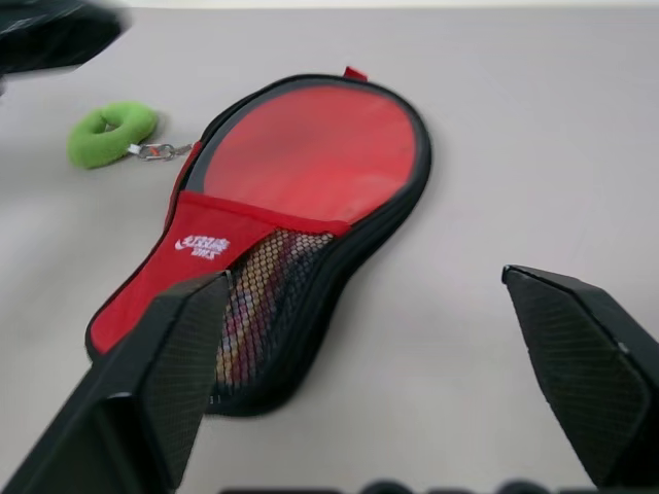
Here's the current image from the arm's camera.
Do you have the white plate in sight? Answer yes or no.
No
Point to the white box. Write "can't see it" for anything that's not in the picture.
can't see it
